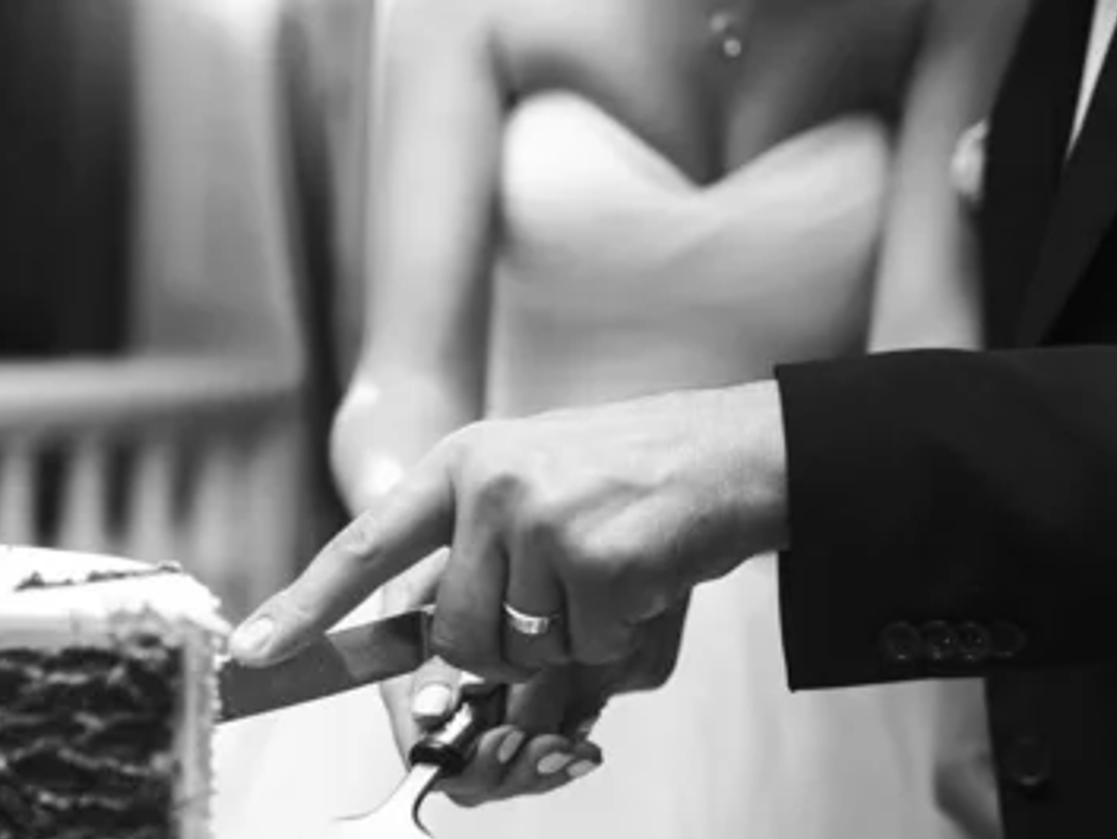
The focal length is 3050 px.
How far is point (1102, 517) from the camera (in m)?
1.44
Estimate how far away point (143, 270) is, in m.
2.53
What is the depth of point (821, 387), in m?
1.44
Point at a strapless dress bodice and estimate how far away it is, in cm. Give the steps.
Location: (672, 258)
Edges: (495, 283), (878, 229)
Span in pixels = sqrt((878 - 495)^2 + (283 - 229)^2) = 387 px
True span: about 27.0 cm
Distance = focal length * true span / span in pixels = 3050 * 27.0 / 387 = 212.8 cm
